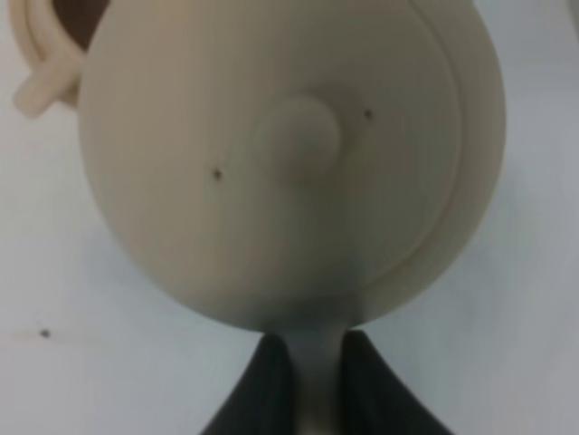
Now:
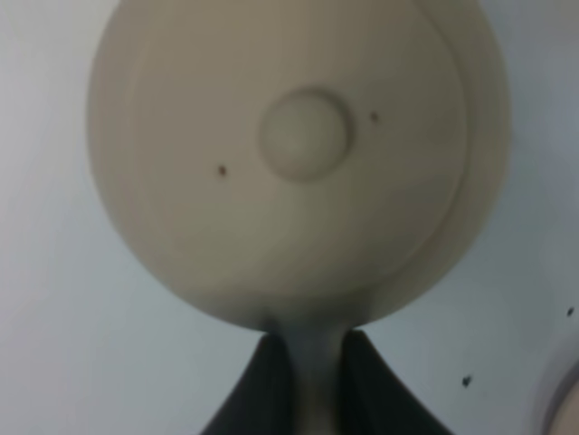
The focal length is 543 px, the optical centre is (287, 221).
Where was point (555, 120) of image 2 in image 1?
[120, 295]
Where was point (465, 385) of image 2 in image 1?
out of view
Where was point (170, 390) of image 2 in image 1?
out of view
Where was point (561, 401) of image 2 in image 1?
out of view
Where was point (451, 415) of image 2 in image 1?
out of view
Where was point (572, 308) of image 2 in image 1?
out of view
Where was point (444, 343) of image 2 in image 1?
out of view
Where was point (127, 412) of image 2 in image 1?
out of view
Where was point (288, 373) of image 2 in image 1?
on the gripper
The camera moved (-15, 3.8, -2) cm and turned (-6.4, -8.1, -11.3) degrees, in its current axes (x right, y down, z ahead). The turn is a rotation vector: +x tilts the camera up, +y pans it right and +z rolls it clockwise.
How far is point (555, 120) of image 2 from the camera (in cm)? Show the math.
In image 1: (120, 295)
Lens distortion: small
Without the rotation = (120, 295) rotated by (6.4, 8.1, 11.3) degrees = (197, 207)
Parallax in x = 197 - 555 = -358 px
Pixels from centre = 197 - 287 = -90 px
Depth = (focal length * move right - pixels from centre * move ahead) / parallax = (543 * (-15) - (-90) * (-2)) / (-358) = (-8145 - 180) / (-358) = -8325 / (-358) = 23.3 cm
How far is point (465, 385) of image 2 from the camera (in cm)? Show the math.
In image 1: out of view, so can't triangulate
Depth by eye ~ 26.6 cm
